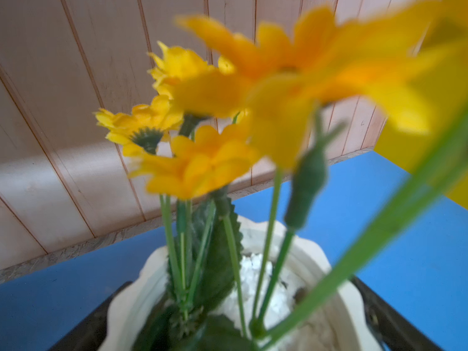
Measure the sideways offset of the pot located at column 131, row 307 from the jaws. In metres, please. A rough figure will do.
0.04 metres left.

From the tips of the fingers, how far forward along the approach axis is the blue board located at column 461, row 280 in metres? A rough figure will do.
0.04 metres.

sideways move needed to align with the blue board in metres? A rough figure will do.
0.16 metres right.

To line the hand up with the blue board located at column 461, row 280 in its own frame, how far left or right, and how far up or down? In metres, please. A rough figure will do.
0.16 metres right; 0.05 metres down.

